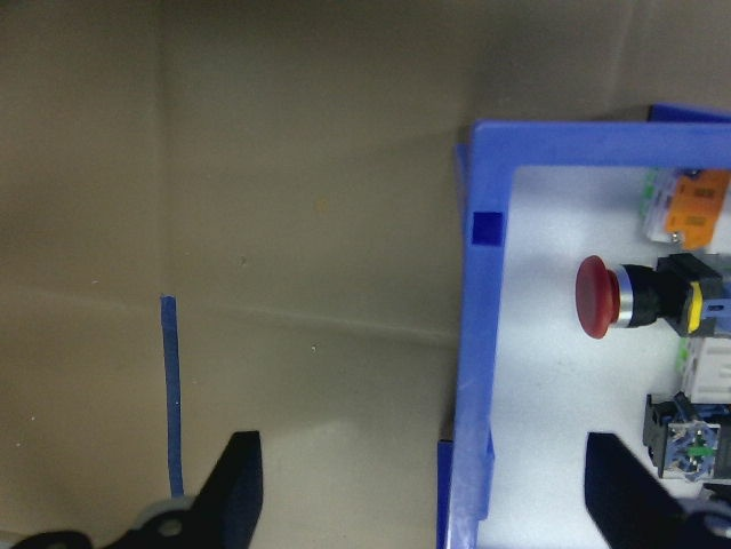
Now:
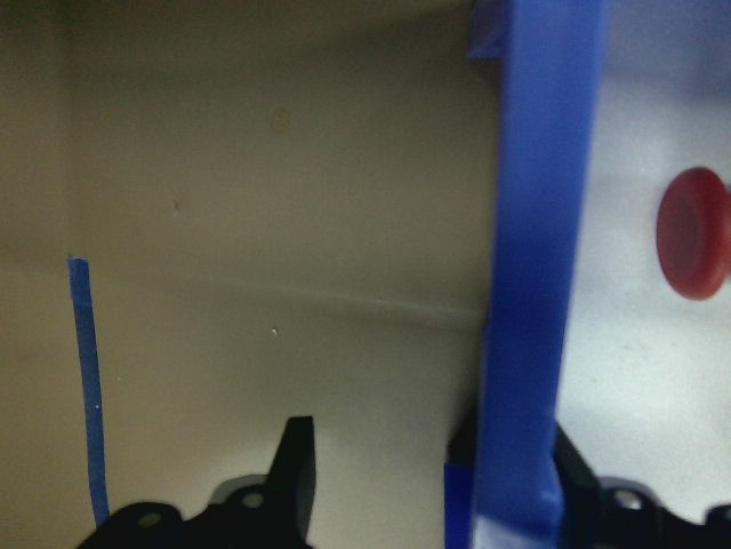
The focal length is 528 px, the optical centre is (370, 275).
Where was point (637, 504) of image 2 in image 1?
on the gripper
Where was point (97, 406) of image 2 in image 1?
[177, 403]
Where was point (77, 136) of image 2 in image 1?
[173, 214]
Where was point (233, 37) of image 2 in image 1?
[287, 149]
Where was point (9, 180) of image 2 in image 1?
[121, 243]
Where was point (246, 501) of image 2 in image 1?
on the gripper
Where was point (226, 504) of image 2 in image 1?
on the gripper
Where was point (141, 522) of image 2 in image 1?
on the gripper
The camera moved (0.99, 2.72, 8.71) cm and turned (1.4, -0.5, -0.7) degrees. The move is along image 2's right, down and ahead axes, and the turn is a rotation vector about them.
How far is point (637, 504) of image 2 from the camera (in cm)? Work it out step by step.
Same point in image 1: it moves with the camera, so can't triangulate
Depth ≈ 10.4 cm
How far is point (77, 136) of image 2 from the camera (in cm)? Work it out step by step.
Same point in image 1: (173, 214)
Lens distortion: small
With the camera's turn undone = (173, 214) rotated by (-1.4, 0.5, 0.7) degrees = (179, 225)
Shift in x = 179 − 77 = 102 px
Pixels from centre = 179 − 370 = -191 px
Depth = (focal length × move right − pixels from centre × move ahead) ÷ shift = (528 × 0.99 − (-191) × 8.71) ÷ 102 = (522.72 − (-1663.61)) ÷ 102 = 2186.33 ÷ 102 = 21.4 cm
